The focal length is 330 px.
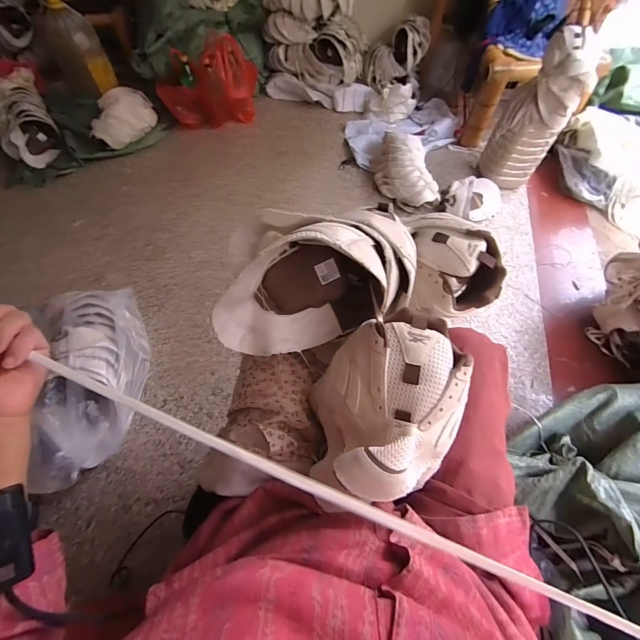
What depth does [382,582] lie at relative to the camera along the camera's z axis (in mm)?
250

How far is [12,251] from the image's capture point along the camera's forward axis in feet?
3.81

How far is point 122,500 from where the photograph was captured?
2.401 ft

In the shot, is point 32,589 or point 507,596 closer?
point 32,589

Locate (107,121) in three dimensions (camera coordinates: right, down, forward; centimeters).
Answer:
(-85.3, -79.6, 130.8)

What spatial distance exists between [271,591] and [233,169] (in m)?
1.42

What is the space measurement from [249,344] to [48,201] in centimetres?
131.6

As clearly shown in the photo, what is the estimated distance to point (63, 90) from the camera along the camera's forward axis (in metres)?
1.51

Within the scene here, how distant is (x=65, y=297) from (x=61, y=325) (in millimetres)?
104

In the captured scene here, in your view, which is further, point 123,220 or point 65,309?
point 123,220

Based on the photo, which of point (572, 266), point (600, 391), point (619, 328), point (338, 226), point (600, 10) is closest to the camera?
point (338, 226)

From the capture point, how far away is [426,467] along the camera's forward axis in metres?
0.33

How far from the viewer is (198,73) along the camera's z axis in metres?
1.36

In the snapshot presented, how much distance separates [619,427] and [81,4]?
2391mm

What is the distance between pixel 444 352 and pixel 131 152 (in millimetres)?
1499

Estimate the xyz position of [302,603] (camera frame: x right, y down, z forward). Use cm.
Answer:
(-1.1, 17.5, 20.1)

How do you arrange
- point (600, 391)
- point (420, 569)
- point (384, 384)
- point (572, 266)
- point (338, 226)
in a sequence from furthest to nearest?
point (572, 266), point (600, 391), point (338, 226), point (384, 384), point (420, 569)

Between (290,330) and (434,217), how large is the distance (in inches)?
10.17

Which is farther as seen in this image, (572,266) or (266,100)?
(266,100)

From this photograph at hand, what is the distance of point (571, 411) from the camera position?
733 millimetres

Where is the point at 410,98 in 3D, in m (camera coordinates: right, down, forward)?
(0.408, -0.998, 1.468)

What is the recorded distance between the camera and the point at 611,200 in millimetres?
1273

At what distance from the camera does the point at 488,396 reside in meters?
0.42
